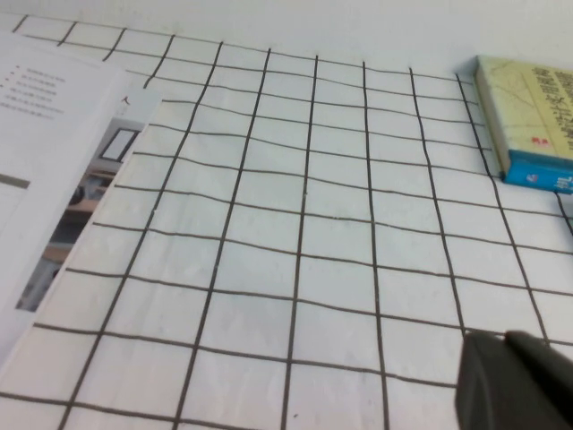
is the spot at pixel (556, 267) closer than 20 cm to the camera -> No
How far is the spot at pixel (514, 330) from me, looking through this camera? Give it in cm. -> 32.3
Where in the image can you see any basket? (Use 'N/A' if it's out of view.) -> N/A
